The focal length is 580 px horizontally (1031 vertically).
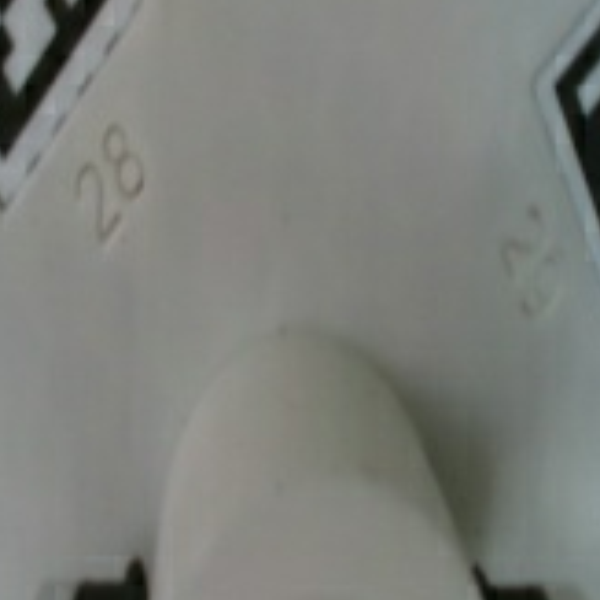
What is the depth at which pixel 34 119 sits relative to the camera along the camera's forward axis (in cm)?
7.4

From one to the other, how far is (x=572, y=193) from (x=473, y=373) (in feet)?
0.064

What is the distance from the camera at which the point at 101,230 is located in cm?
7.7

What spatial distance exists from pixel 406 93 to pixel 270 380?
0.094 feet

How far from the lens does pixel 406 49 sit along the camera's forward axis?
0.256 ft

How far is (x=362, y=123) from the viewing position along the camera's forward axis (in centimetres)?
7.9

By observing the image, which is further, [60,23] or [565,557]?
[565,557]

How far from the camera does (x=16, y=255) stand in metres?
0.076

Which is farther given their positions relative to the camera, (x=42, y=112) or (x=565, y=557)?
(x=565, y=557)

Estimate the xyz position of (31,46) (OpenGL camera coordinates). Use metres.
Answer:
(-0.034, 0.018, -0.072)

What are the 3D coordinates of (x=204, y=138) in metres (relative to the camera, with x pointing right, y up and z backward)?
(-0.013, 0.012, -0.077)

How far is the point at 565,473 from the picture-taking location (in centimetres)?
9.2

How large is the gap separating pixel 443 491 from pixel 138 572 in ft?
0.154

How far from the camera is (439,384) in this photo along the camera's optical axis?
0.285 feet

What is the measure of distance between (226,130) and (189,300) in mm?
14

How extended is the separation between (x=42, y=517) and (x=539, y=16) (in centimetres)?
8.0

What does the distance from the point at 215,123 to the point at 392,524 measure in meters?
0.037

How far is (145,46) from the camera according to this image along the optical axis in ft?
0.243

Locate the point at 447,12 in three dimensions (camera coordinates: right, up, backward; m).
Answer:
(0.019, 0.021, -0.078)

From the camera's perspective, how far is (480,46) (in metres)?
0.079
